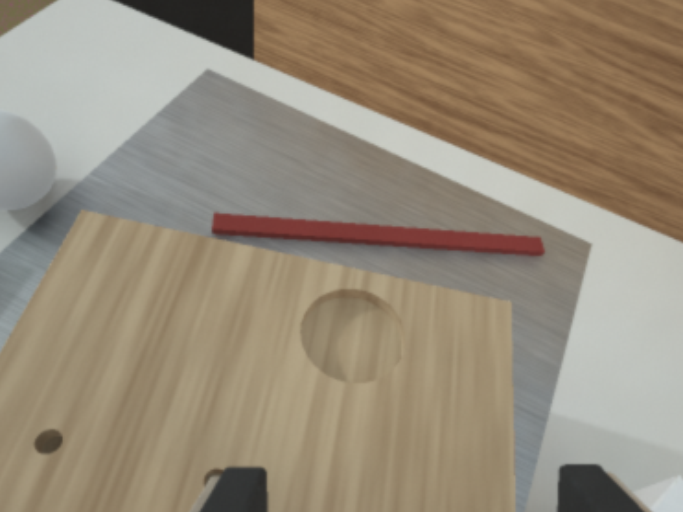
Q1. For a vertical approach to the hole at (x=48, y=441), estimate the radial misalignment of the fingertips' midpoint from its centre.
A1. 9.2 cm

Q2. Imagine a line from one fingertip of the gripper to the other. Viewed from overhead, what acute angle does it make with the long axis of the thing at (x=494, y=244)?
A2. 3°

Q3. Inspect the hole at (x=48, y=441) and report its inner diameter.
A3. 0.7 cm

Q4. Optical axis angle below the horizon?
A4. 53°

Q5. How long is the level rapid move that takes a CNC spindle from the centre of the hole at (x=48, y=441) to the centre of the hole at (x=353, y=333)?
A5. 8.8 cm

